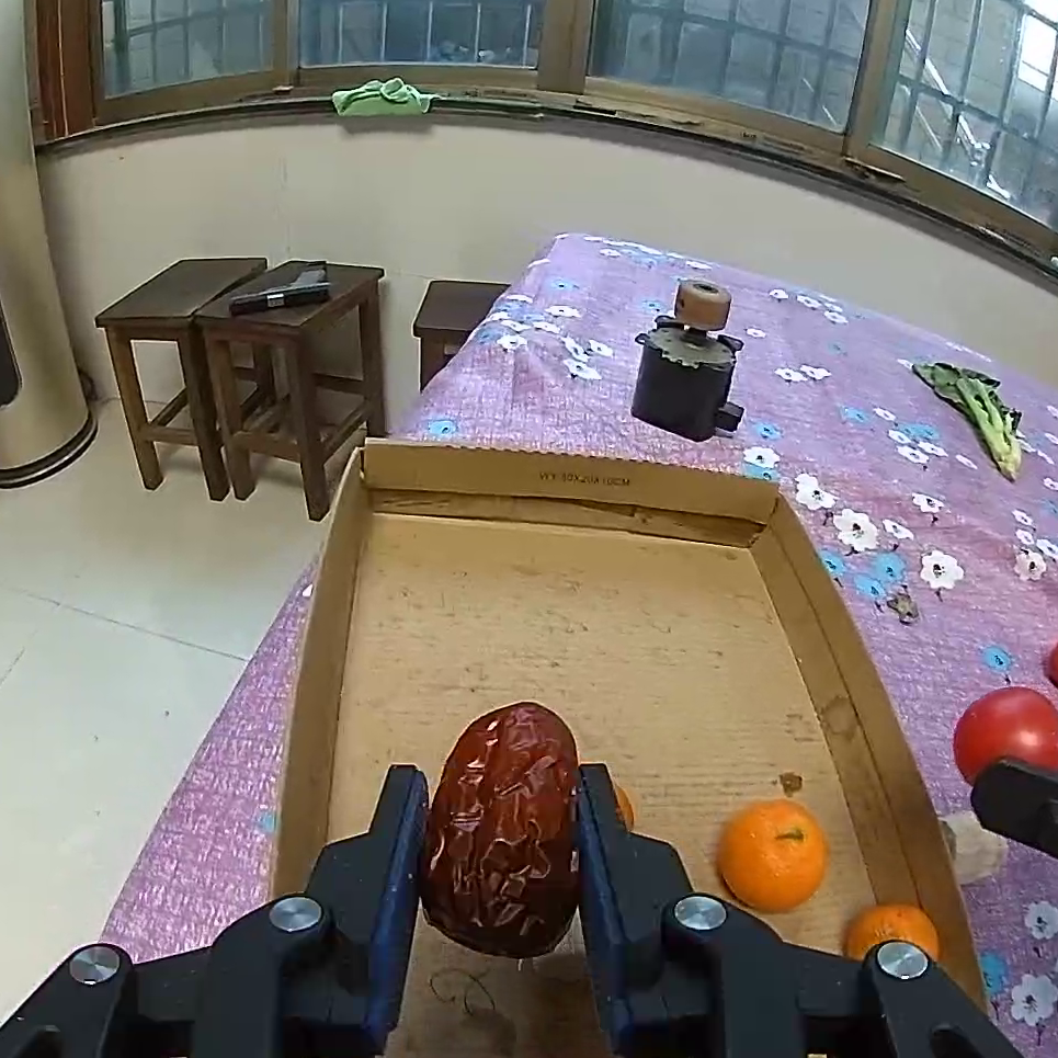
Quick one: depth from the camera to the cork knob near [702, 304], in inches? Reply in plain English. Looking through the camera, the cork knob near [702, 304] is about 14.0 in away.
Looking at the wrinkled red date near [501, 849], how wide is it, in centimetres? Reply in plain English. The real width of the wrinkled red date near [501, 849] is roughly 2.4 cm.
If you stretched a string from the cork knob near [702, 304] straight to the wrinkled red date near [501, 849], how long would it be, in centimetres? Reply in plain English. The segment joining the cork knob near [702, 304] and the wrinkled red date near [501, 849] has a length of 35.5 cm.
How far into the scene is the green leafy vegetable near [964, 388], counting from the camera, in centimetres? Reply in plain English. In this image, the depth of the green leafy vegetable near [964, 388] is roughly 49.1 cm.
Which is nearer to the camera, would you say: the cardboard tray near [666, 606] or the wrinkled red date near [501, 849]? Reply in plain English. Of the cardboard tray near [666, 606] and the wrinkled red date near [501, 849], the lower depth value goes to the wrinkled red date.
